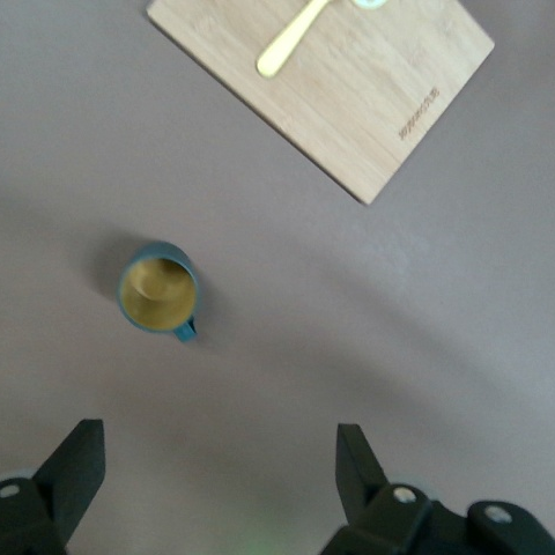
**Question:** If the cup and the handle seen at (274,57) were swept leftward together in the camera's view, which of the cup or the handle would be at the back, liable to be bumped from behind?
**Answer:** The handle.

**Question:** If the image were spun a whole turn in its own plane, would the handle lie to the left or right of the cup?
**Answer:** Right.

